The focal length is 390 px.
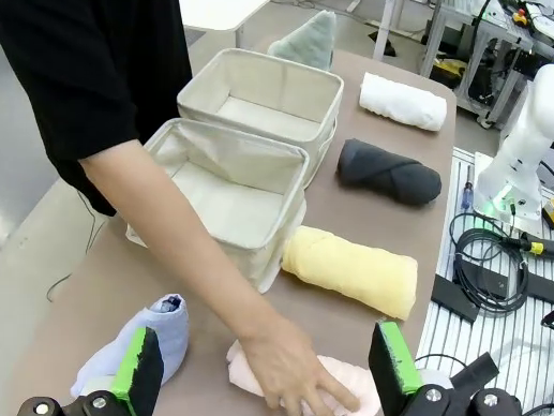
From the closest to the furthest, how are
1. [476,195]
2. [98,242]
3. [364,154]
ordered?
[98,242]
[364,154]
[476,195]

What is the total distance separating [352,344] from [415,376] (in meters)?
0.518

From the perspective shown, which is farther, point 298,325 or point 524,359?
point 524,359

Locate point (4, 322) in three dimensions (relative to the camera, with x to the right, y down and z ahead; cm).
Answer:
(-119.3, 48.9, 135.7)

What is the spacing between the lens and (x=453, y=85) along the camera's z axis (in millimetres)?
2430

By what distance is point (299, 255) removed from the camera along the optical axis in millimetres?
601

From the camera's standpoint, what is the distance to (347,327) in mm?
600

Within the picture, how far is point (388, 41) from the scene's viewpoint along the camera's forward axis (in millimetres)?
3012

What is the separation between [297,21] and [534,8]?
1923 millimetres

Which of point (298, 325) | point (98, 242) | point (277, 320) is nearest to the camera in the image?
point (277, 320)

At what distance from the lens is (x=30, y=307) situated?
55.49 inches

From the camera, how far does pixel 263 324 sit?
0.450 metres

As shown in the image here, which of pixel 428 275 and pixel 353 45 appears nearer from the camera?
pixel 428 275

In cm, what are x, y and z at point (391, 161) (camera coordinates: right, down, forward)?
(21.9, -9.0, 71.8)

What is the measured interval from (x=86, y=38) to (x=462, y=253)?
0.874 metres

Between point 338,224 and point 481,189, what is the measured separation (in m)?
0.530

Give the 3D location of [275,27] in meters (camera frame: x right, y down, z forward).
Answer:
(0.005, -1.500, 2.995)

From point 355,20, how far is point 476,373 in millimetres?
3236

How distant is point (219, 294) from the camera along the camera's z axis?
0.449 metres

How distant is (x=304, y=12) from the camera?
3.211 m

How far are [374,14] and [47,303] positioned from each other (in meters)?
3.513

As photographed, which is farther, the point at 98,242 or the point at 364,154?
the point at 364,154

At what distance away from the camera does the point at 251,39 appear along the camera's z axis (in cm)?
284.3
